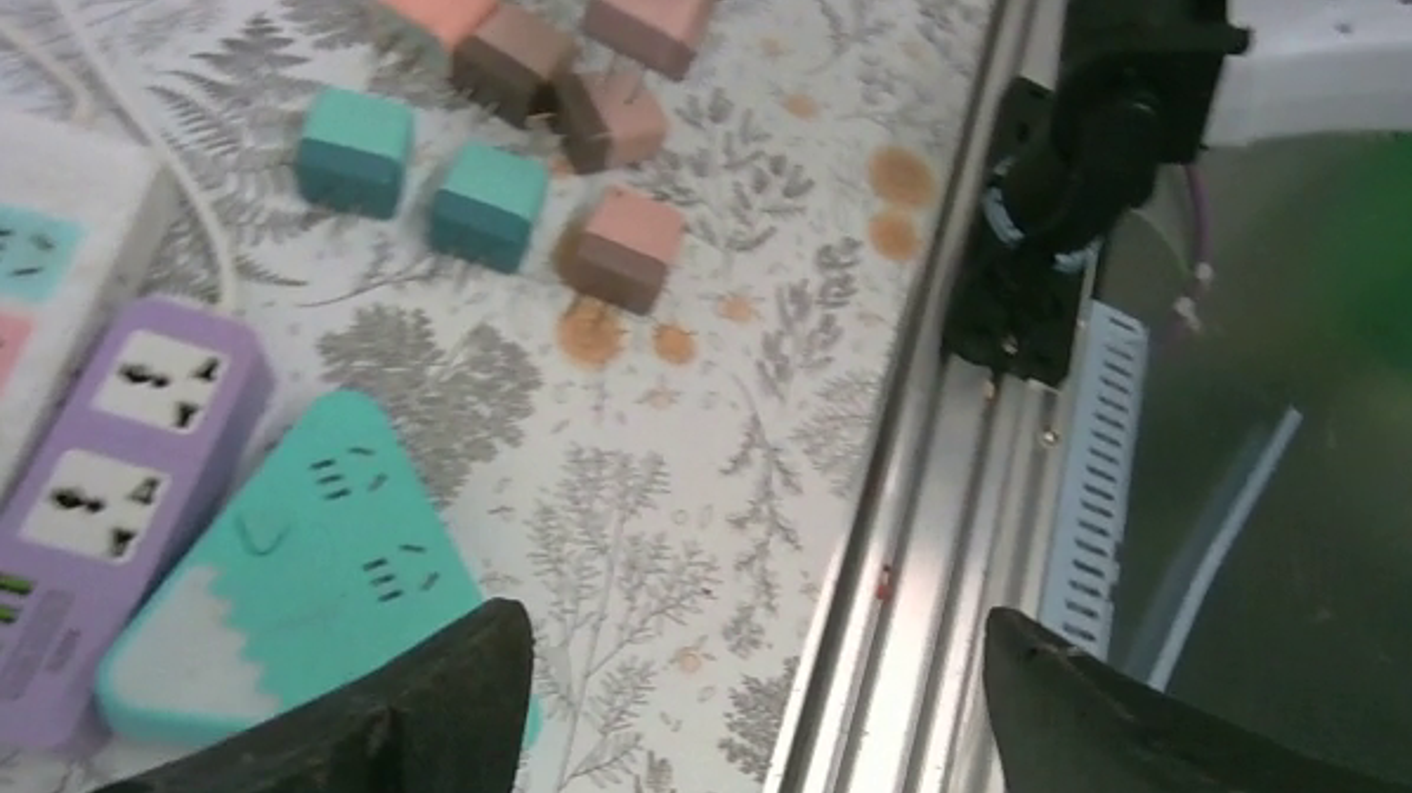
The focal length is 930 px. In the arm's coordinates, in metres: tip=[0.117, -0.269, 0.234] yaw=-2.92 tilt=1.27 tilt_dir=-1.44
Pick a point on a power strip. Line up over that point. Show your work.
Power strip: at (128, 475)
Going straight down, the gripper lands at: (596, 773)
Gap right in the image ≈ -0.170 m
Gap up in the image ≈ 0.088 m
Image right, in the arm's axes = (cos(yaw), sin(yaw)) = (cos(-2.92), sin(-2.92)) = (-0.976, -0.220)
Image up, in the arm's axes = (-sin(yaw), cos(yaw)) = (0.220, -0.976)
Move = gap right × image right + gap up × image up = -0.170 × (-0.976, -0.220) + 0.088 × (0.220, -0.976) = (0.185, -0.048) m
Goal = tip + move = (0.117, -0.269) + (0.185, -0.048) = (0.302, -0.317) m
Distance to move = √(0.185² + (-0.048)²) = 0.191 m
Already lined up (within 0.02 m)? 0.191 ≥ 0.02, so no
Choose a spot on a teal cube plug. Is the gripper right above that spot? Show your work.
Teal cube plug: at (360, 138)
Going straight down, the gripper lands at: (596, 773)
Gap right in the image ≈ -0.120 m
Gap up in the image ≈ 0.249 m
Image right, in the arm's axes = (cos(yaw), sin(yaw)) = (cos(-2.92), sin(-2.92)) = (-0.976, -0.220)
Image up, in the arm's axes = (-sin(yaw), cos(yaw)) = (0.220, -0.976)
Move = gap right × image right + gap up × image up = -0.120 × (-0.976, -0.220) + 0.249 × (0.220, -0.976) = (0.172, -0.217) m
Goal = tip + move = (0.117, -0.269) + (0.172, -0.217) = (0.289, -0.486) m
Distance to move = √(0.172² + (-0.217)²) = 0.277 m
Lined up (within 0.02 m)? 0.277 ≥ 0.02, so no
